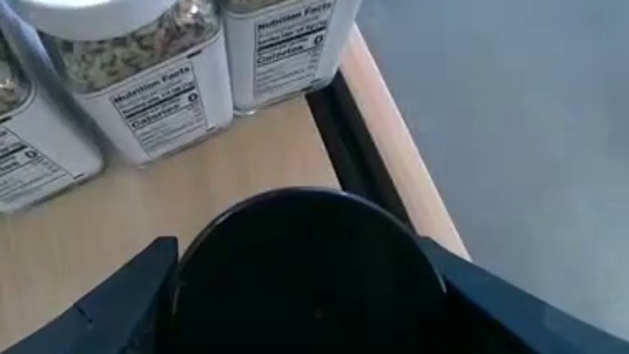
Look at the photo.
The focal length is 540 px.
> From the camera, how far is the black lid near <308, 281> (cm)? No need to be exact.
8 cm or so.
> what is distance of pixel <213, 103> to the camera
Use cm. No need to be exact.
Depth: 16 cm.
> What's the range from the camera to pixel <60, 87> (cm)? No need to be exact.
Somewhere near 14 cm.
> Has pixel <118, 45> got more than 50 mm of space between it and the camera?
Yes
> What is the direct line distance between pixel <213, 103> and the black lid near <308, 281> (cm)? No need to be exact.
About 10 cm.
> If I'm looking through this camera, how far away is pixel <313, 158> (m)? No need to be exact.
Roughly 0.20 m.
